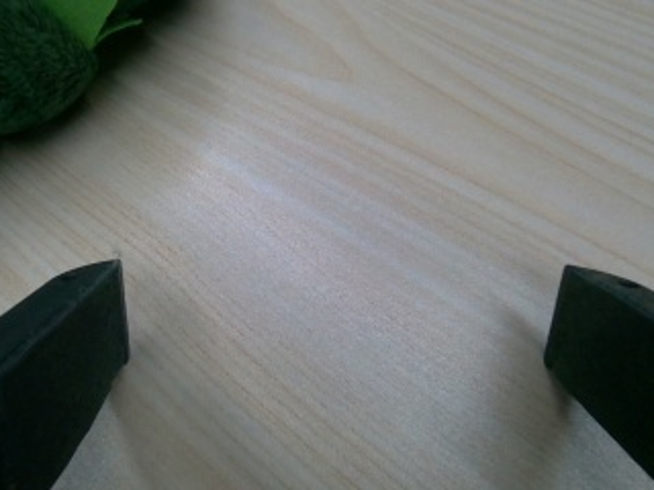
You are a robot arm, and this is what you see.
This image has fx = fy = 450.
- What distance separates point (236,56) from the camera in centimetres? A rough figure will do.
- Approx. 14 cm
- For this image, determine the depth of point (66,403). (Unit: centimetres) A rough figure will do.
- Approx. 6 cm
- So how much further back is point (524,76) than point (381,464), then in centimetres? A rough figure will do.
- Approx. 5 cm
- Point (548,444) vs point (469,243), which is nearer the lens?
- Point (548,444)
